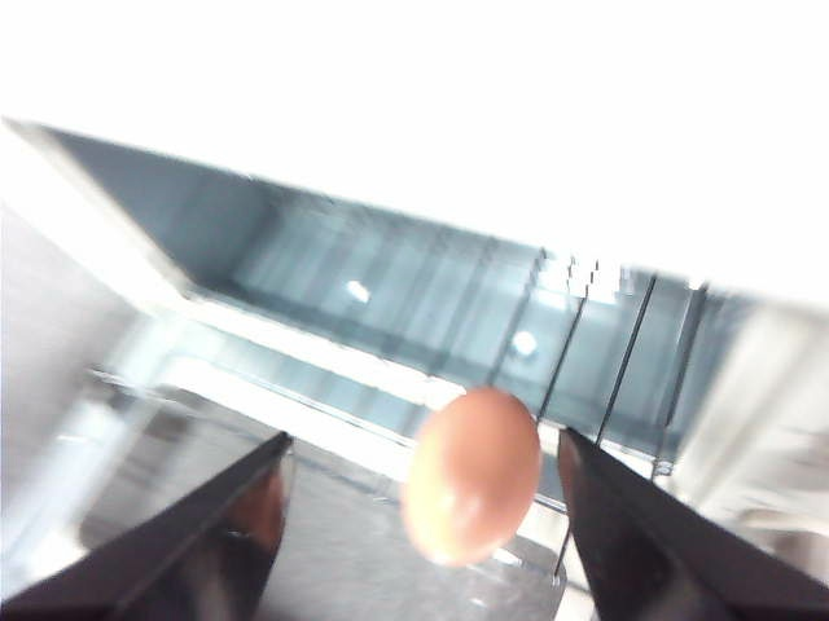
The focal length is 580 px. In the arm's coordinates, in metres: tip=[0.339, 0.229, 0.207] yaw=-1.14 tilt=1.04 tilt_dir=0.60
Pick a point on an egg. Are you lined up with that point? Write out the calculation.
Egg: at (473, 472)
Where the gripper would land, going straight down: (490, 548)
Offset right in the image ≈ -0.002 m
Offset up in the image ≈ 0.021 m
Image right, in the arm's axes = (cos(yaw), sin(yaw)) = (cos(-1.14), sin(-1.14)) = (0.418, -0.909)
Image up, in the arm's axes = (-sin(yaw), cos(yaw)) = (0.909, 0.418)
Move = offset right × image right + offset up × image up = -0.002 × (0.418, -0.909) + 0.021 × (0.909, 0.418) = (0.018, 0.011) m
Goal = tip + move = (0.339, 0.229) + (0.018, 0.011) = (0.357, 0.240) m
Length of the move = √(0.018² + 0.011²) = 0.021 m
Lined up (within 0.02 m)? 0.021 ≥ 0.02, so no
